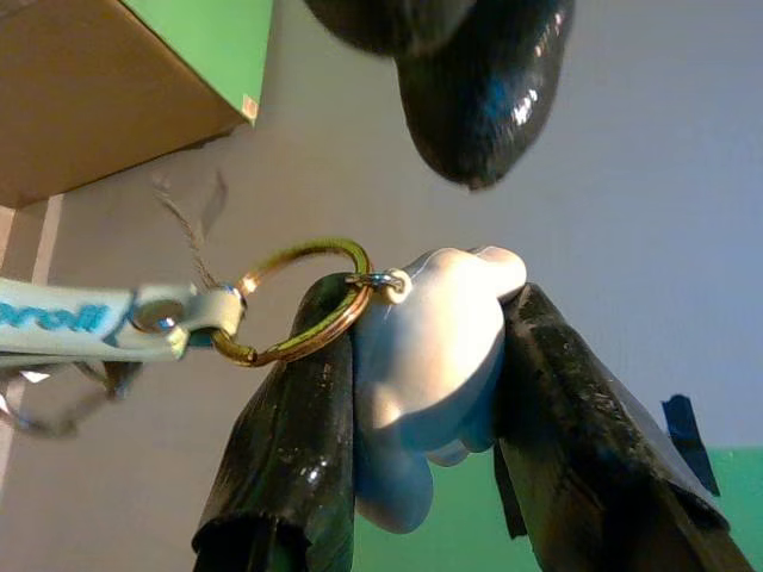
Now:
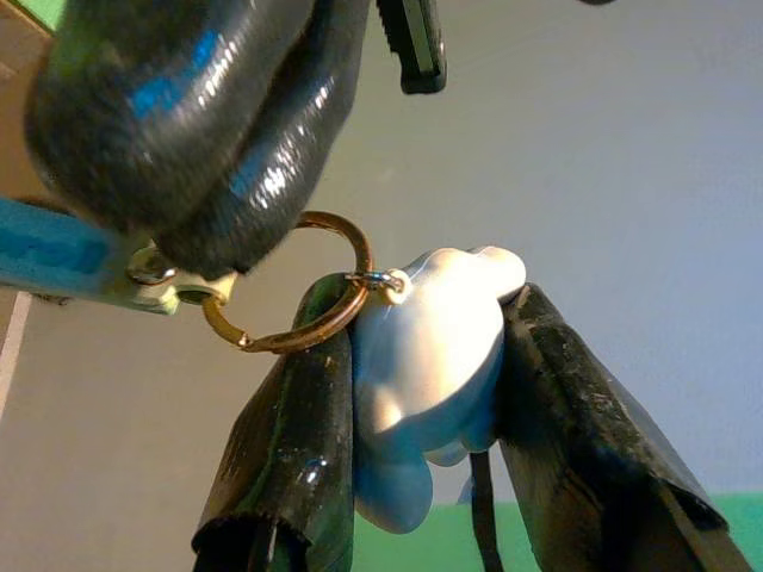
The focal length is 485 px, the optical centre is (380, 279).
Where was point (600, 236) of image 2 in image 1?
[640, 183]
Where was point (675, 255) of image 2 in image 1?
[721, 204]
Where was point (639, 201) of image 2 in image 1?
[686, 146]
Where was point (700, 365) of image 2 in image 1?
[741, 318]
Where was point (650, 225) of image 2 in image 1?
[696, 172]
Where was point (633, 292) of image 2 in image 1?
[673, 242]
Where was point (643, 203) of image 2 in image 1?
[689, 148]
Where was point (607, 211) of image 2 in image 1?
[650, 157]
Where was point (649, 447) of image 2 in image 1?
on the gripper
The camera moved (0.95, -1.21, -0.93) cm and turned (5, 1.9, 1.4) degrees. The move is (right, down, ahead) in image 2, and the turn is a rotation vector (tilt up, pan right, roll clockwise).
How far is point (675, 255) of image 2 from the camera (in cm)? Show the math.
In image 1: (721, 204)
Lens distortion: small
Without the rotation = (721, 204) rotated by (-5, -1.9, -1.4) degrees = (693, 240)
Disparity in x = 693 - 675 = 18 px
Pixels from centre = 693 - 380 = 313 px
Depth = (focal length * move right - pixels from centre * move ahead) / disparity = (485 * 0.95 - 313 * (-0.93)) / 18 = (460.75 - (-291.09)) / 18 = 751.84 / 18 = 41.8 cm
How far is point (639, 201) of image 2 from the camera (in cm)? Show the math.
In image 1: (686, 146)
Lens distortion: small
Without the rotation = (686, 146) rotated by (-5, -1.9, -1.4) degrees = (655, 186)
Disparity in x = 655 - 639 = 16 px
Pixels from centre = 655 - 380 = 275 px
Depth = (focal length * move right - pixels from centre * move ahead) / disparity = (485 * 0.95 - 275 * (-0.93)) / 16 = (460.75 - (-255.75)) / 16 = 716.5 / 16 = 44.8 cm
